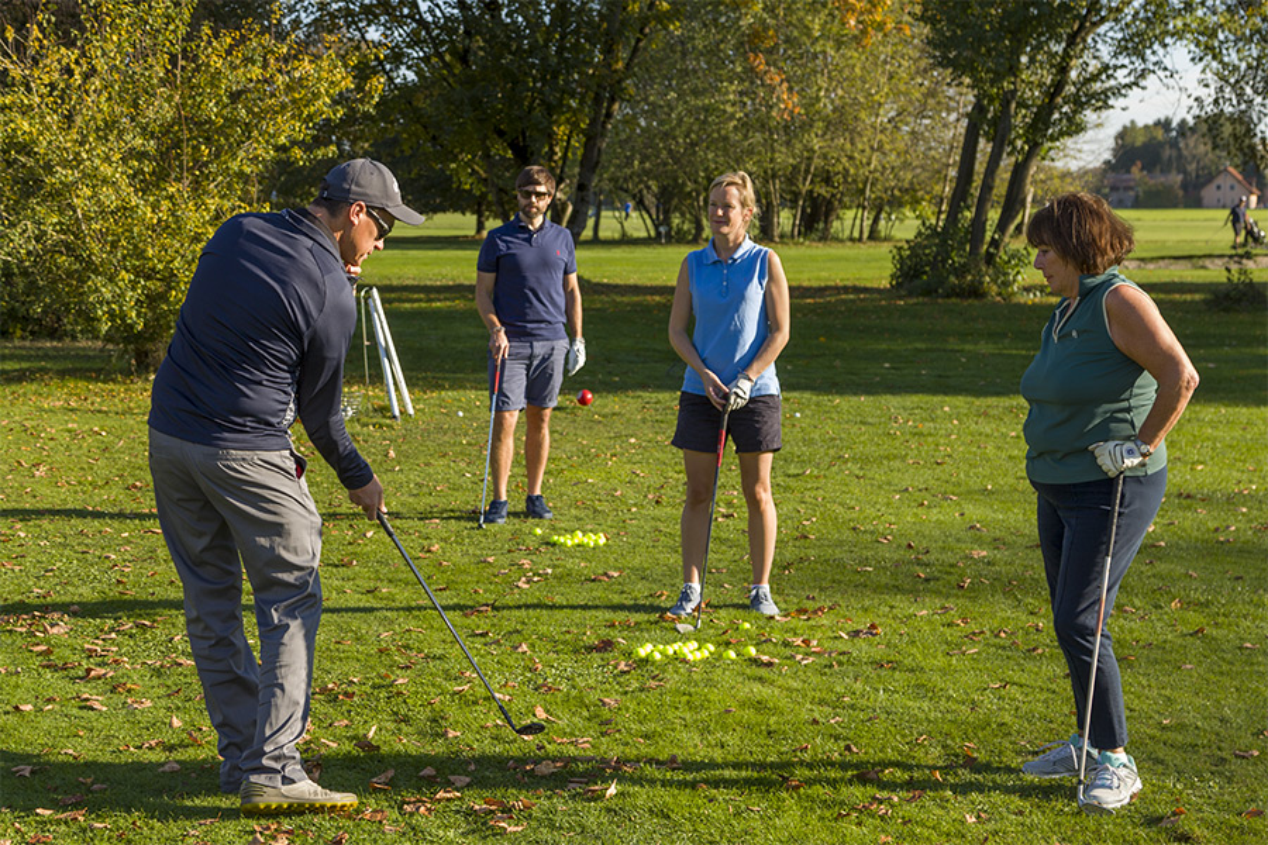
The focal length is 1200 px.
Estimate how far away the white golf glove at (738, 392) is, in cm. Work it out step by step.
Opposite edges: (745, 373), (733, 411)
True size ≈ 20.5 cm
Apparent size = √((745 - 733)² + (411 - 373)²) = 40 px
Distance from the camera = focal length × true size / apparent size = 1200 × 20.5 / 40 = 615.0 cm
